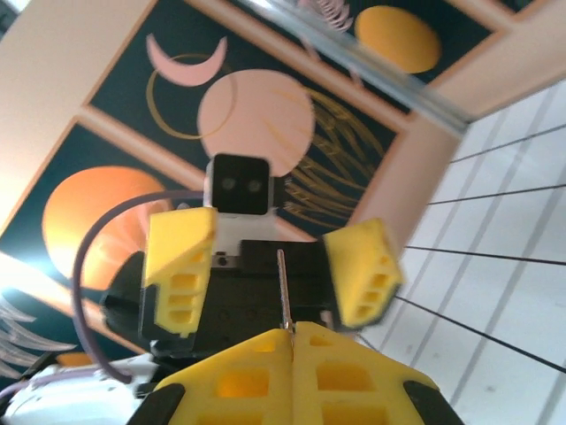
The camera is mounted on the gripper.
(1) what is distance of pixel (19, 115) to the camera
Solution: It's about 28.1 in away.
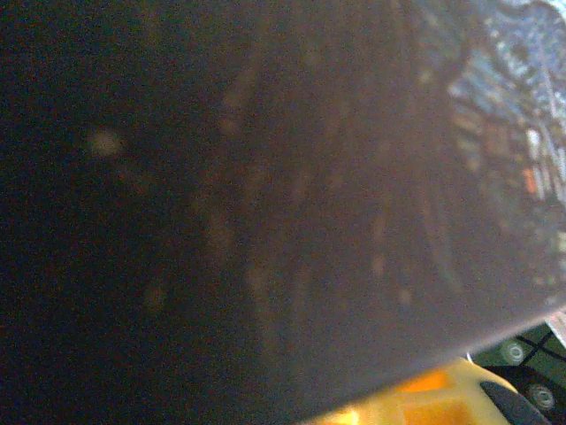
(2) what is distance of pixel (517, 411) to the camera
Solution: It's about 2.2 in away.
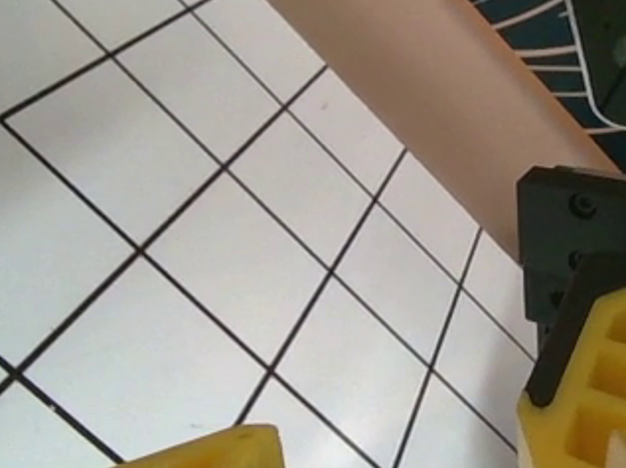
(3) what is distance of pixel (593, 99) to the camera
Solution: It's about 6.0 in away.
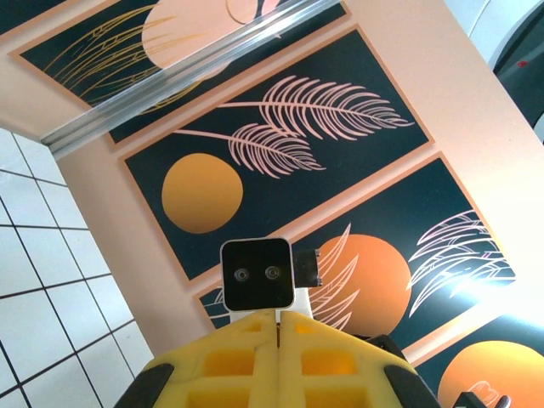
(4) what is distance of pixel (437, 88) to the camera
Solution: It's about 29.7 in away.
